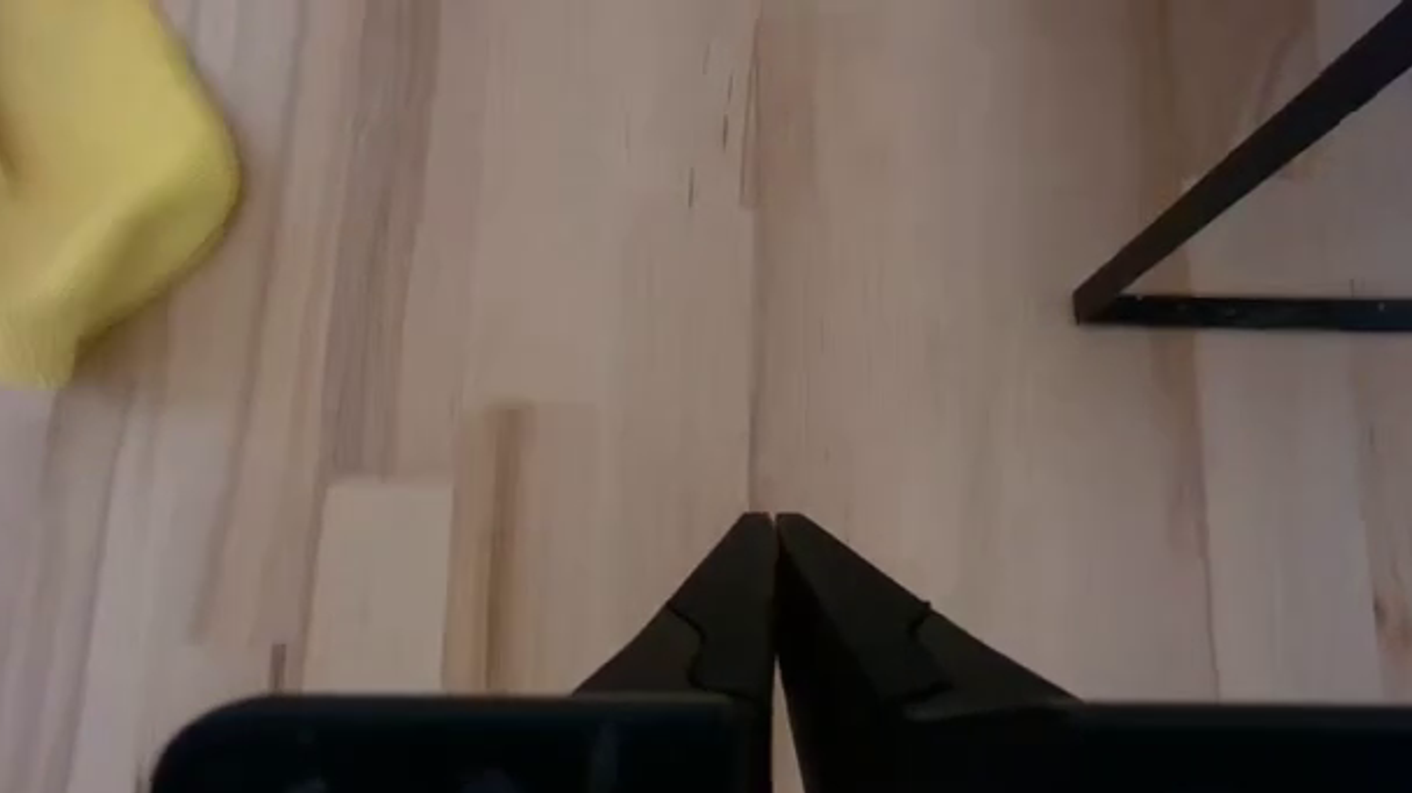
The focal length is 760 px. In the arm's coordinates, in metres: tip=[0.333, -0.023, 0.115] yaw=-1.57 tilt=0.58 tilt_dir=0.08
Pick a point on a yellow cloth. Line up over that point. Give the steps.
Yellow cloth: pixel (98, 163)
Where the gripper would land: (770, 583)
Error right in the picture ≈ -0.208 m
Error up in the picture ≈ 0.129 m
Picture right, in the arm's axes = (cos(yaw), sin(yaw)) = (cos(-1.57), sin(-1.57)) = (0.001, -1.000)
Picture up, in the arm's axes = (-sin(yaw), cos(yaw)) = (1.000, 0.001)
Move = error right × picture right + error up × picture up = -0.208 × (0.001, -1.000) + 0.129 × (1.000, 0.001) = (0.129, 0.208) m
Goal = tip + move = (0.333, -0.023) + (0.129, 0.208) = (0.462, 0.185) m
Distance to move = √(0.129² + 0.208²) = 0.245 m
Lined up before the move (within 0.02 m)? 0.245 ≥ 0.02, so no
